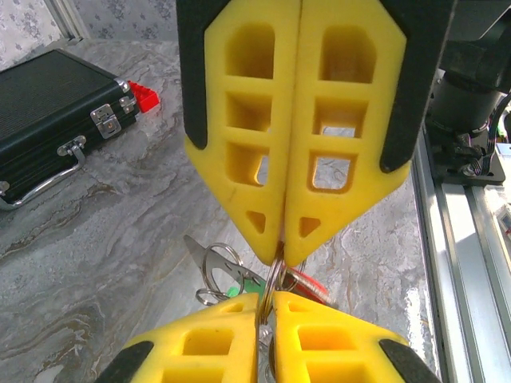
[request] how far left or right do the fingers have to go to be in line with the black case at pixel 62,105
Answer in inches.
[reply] left: 9.5 inches
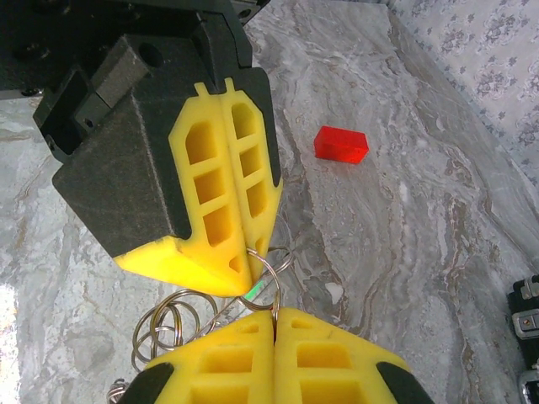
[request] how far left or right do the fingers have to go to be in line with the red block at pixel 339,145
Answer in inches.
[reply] right: 3.3 inches
